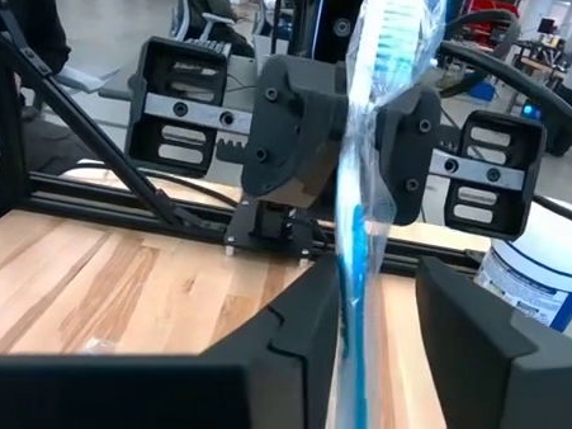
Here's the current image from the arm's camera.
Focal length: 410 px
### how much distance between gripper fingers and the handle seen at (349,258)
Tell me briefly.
The handle seen at (349,258) is located 1.1 cm from the end effector's fingertips.

